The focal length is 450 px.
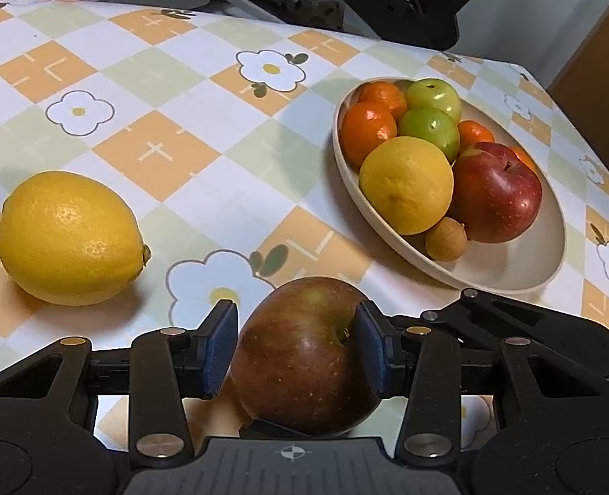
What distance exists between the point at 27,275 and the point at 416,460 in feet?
0.51

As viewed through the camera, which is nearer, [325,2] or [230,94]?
[230,94]

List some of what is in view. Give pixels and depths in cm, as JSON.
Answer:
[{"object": "dark red-brown apple", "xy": [303, 356], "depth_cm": 13.9}, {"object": "red apple", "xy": [498, 192], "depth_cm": 25.6}, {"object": "cream bowl", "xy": [516, 268], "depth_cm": 29.7}, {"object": "loose lemon", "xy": [69, 238], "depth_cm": 15.6}, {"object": "checked flower tablecloth", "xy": [157, 152], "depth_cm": 25.5}]

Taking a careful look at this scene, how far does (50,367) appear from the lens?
8.3 cm

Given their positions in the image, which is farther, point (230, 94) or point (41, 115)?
point (230, 94)

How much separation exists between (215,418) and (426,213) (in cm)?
15.2

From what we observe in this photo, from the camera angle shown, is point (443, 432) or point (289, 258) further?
point (289, 258)

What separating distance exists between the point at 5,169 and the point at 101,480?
21.9 cm

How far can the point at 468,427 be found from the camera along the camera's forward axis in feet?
0.70

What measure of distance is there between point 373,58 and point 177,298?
12.45 inches

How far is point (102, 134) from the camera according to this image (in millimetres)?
247

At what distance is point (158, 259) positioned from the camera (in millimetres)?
218

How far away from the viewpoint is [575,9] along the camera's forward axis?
1066mm

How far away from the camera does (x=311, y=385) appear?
13.9 cm

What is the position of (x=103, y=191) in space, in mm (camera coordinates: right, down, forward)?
(-82, -22, 173)

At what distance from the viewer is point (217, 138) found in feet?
0.91

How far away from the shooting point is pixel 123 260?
0.17m

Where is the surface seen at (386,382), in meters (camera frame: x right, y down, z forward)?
(0.020, 0.032, 0.104)
